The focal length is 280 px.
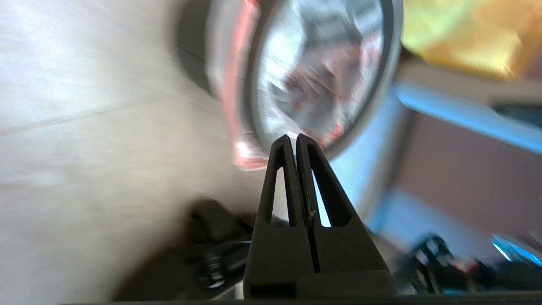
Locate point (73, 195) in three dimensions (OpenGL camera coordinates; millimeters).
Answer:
(-344, -71, -472)

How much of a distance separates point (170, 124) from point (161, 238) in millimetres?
293

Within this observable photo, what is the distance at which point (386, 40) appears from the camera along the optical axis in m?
0.38

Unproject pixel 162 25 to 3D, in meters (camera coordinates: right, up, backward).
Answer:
(-0.172, 0.204, -0.430)

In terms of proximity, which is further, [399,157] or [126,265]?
[399,157]

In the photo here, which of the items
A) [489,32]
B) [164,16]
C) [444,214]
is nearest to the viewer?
[164,16]

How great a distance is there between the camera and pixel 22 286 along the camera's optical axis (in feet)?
1.63

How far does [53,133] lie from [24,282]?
0.30m

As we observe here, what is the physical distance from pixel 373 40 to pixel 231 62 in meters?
0.23

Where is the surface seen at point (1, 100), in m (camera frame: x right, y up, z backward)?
(-0.355, 0.072, -0.358)

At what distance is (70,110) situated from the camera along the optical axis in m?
0.41

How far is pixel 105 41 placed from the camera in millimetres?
396

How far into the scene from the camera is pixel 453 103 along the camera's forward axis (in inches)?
28.55

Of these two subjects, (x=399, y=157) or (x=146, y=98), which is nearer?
(x=146, y=98)

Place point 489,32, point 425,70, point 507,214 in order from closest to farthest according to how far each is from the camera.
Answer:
1. point 489,32
2. point 425,70
3. point 507,214

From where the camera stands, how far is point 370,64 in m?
0.40

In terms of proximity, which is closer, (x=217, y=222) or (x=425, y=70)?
(x=217, y=222)

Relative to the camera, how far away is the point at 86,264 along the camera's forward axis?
555mm

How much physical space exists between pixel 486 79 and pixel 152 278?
0.89 metres

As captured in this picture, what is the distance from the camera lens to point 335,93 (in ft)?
1.40

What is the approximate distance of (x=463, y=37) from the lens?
64.8 cm

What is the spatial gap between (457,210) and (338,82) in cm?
110.4

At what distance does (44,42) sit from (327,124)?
40.0cm
